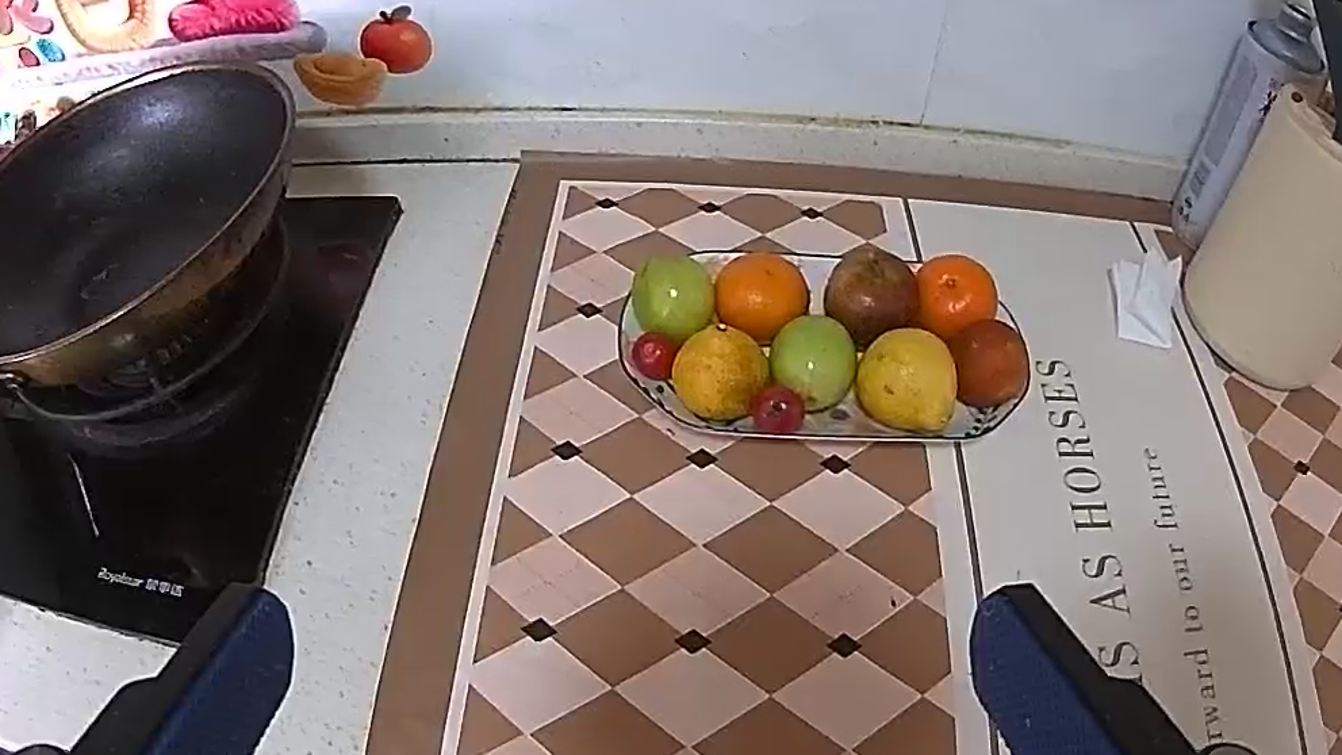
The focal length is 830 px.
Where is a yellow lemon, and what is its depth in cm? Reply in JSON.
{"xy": [723, 364], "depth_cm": 48.5}
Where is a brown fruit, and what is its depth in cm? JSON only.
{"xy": [985, 352], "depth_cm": 48.7}
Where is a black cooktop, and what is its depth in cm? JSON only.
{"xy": [129, 541], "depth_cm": 46.6}
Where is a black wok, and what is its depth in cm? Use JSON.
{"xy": [121, 218], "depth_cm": 57.7}
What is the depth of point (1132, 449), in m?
0.503
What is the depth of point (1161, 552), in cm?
44.8
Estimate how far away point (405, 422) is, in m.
0.535
